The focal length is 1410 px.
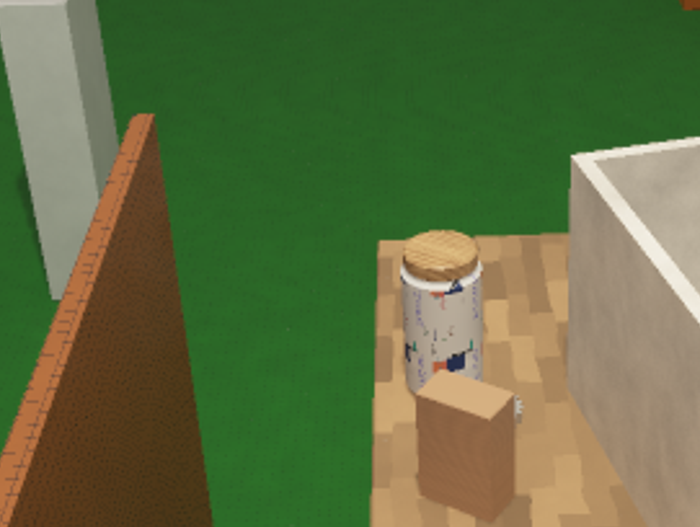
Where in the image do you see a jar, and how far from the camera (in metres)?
(442,306), 1.128 metres

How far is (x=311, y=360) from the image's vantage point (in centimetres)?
253.1

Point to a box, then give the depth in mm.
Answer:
(466,445), 1028 mm

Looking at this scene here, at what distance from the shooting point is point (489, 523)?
3.449ft

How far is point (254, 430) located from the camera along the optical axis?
2.37 metres

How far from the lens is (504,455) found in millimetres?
1039

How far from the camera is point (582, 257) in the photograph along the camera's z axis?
3.570 feet

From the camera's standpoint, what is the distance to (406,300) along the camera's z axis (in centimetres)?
114.7
